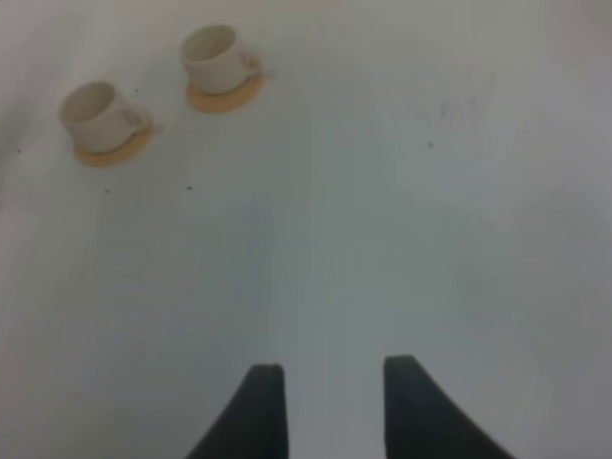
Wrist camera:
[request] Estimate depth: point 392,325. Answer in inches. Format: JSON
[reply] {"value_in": 13.8}
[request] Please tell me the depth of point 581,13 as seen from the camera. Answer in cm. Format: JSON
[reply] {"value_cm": 47.9}
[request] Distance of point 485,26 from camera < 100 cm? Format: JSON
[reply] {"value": true}
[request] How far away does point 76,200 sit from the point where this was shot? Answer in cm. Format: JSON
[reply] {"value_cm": 48.2}
